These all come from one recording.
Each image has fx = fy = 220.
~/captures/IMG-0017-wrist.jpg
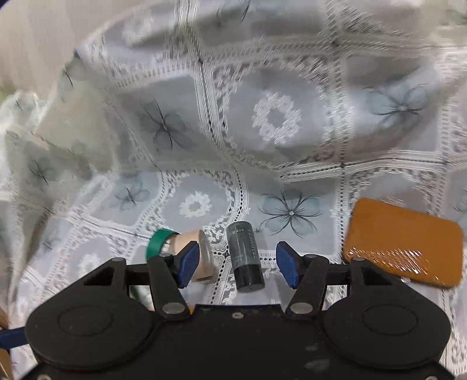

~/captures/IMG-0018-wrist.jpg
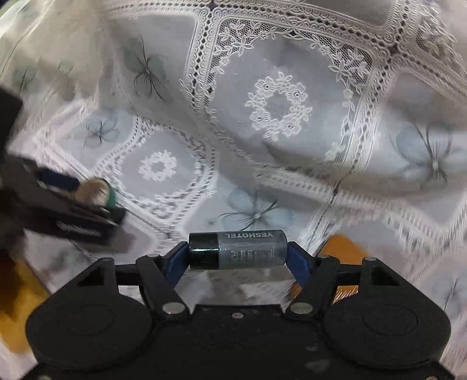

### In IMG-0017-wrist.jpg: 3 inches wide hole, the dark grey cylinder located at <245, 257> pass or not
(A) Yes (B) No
(A) Yes

